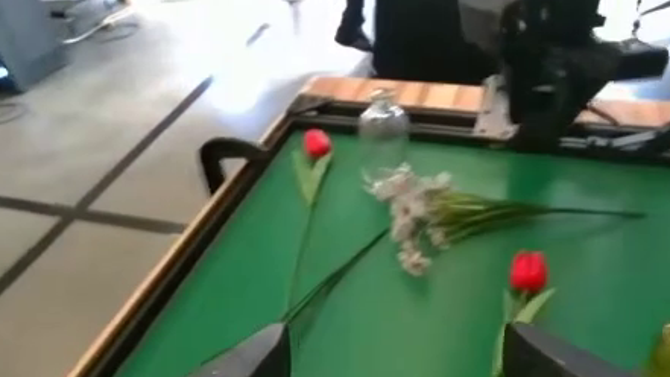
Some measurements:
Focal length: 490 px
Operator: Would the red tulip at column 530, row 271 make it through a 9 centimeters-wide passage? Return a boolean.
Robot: true
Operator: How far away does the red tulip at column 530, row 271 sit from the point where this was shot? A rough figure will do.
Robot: approx. 49 centimeters
